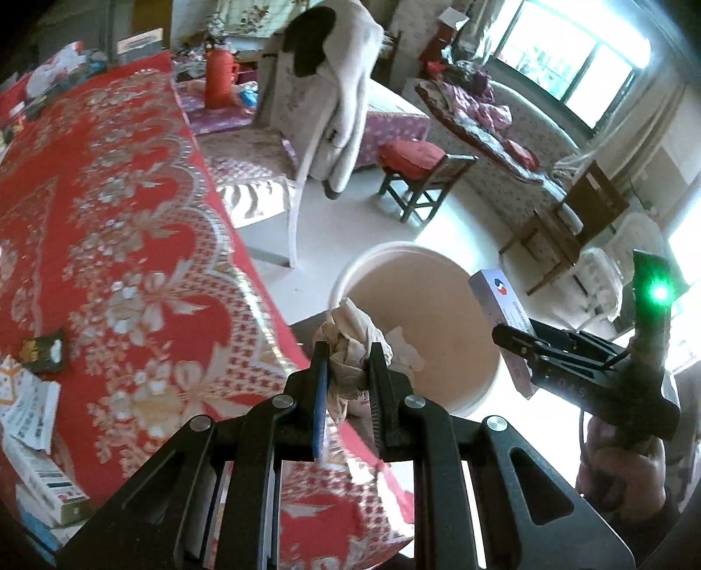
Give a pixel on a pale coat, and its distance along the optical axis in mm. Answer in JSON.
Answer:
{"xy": [333, 88], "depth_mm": 492}

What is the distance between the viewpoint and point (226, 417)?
0.185m

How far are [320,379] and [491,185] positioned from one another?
223.9 centimetres

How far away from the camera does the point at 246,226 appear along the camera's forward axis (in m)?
1.193

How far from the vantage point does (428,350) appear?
0.524 meters

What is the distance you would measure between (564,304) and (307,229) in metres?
1.952

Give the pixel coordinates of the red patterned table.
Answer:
(110, 219)

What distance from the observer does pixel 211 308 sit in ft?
0.746

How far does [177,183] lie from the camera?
291 mm

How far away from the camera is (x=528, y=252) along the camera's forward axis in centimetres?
176.6

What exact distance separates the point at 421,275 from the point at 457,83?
2.394 m

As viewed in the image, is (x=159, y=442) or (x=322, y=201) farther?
(x=322, y=201)

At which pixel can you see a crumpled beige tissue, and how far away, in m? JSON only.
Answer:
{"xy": [351, 347], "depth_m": 0.115}

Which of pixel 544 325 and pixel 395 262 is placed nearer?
pixel 544 325

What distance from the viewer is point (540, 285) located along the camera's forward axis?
4.762 ft

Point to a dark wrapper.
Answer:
(44, 358)

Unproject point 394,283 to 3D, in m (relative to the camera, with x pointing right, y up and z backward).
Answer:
(0.083, 0.006, -0.463)

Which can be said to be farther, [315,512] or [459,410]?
[459,410]

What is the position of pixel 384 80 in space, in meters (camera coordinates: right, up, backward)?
(0.446, 2.416, -2.474)

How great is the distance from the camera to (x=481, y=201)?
75.63 inches

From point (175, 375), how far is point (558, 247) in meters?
1.763
